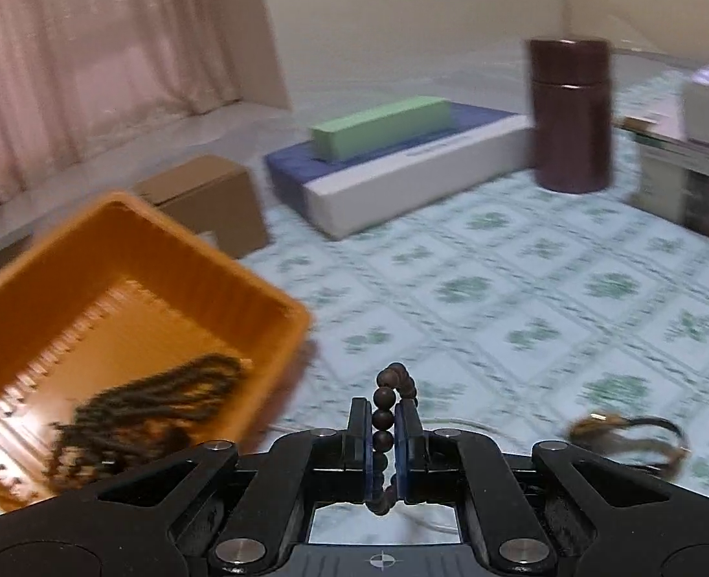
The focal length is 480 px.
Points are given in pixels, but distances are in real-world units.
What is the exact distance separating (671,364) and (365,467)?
29.5cm

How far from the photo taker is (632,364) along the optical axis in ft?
0.976

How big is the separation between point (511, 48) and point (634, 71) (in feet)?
1.736

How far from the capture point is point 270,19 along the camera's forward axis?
120.2 centimetres

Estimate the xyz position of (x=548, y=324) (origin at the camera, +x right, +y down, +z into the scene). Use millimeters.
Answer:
(151, 28, 355)

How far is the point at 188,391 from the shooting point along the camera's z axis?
35.4 centimetres

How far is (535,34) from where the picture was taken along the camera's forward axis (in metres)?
1.576

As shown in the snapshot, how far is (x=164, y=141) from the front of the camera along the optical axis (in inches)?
57.89

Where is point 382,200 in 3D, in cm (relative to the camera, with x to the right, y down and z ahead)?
(3.3, -10.2, 55.6)

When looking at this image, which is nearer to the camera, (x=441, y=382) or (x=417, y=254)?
(x=441, y=382)

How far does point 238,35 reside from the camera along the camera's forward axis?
1.538m

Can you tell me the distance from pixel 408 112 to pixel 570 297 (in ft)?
1.202

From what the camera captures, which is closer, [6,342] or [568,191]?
[6,342]

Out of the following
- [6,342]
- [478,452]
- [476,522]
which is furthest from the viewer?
[6,342]

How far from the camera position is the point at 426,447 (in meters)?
0.096

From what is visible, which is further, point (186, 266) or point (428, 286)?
point (428, 286)

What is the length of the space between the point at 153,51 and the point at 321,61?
0.877m

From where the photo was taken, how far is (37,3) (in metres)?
1.358

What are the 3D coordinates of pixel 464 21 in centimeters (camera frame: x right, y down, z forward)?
(36.2, -90.9, 143.2)

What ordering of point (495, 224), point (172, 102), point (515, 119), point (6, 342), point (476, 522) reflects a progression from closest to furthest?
point (476, 522) < point (6, 342) < point (495, 224) < point (515, 119) < point (172, 102)

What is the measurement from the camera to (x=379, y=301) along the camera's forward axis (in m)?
0.432

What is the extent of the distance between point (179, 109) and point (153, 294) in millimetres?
1713

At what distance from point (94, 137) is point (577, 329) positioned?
1944mm
